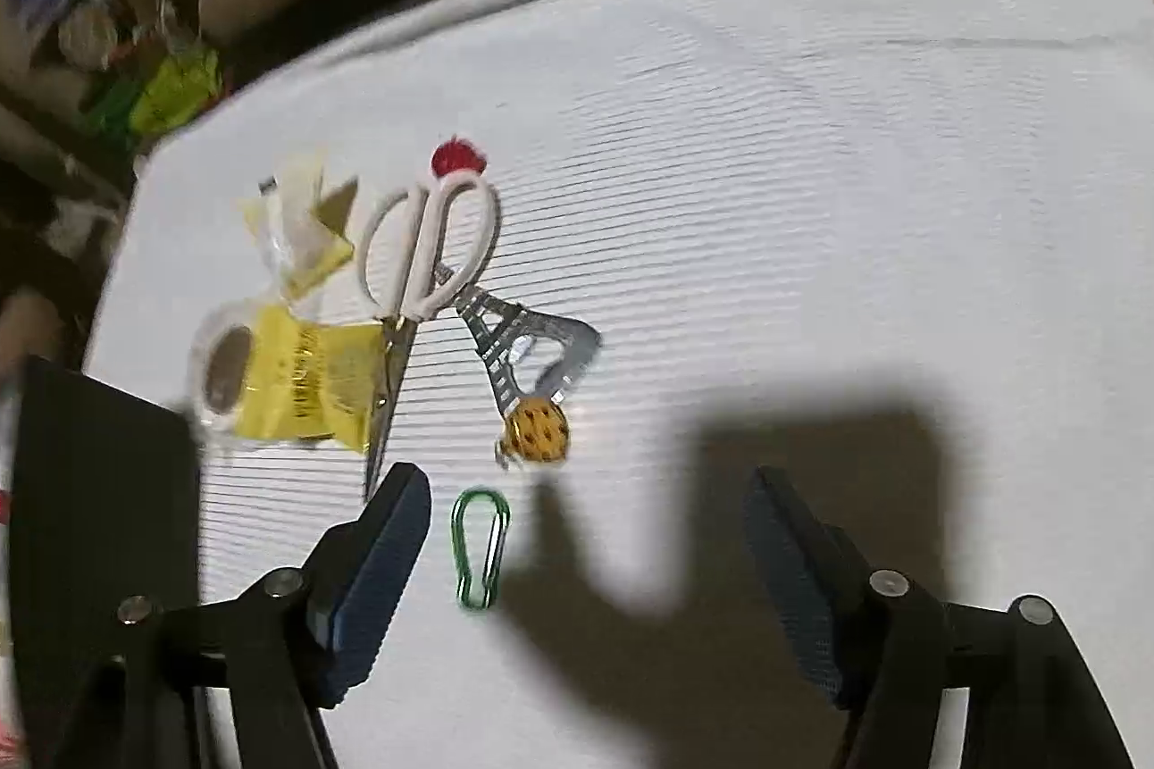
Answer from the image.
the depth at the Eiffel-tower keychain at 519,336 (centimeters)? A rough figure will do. 20 cm
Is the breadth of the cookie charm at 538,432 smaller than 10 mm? no
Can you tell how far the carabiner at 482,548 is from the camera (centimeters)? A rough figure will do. 18 cm
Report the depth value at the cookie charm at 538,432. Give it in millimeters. 183 mm
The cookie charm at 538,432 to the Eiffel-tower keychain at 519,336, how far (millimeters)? 39 mm
